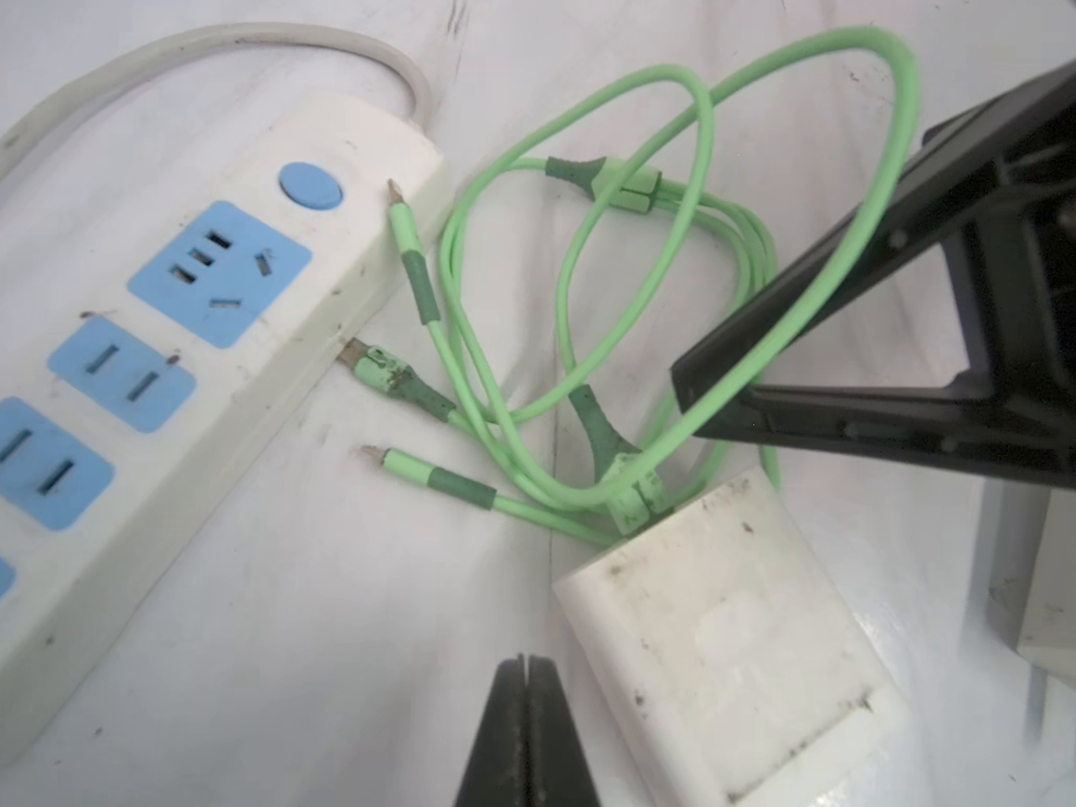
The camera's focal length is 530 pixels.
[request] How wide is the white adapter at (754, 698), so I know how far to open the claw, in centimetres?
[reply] Best guess: 5 centimetres.
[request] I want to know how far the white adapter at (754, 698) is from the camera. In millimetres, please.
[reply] 100 millimetres from the camera.
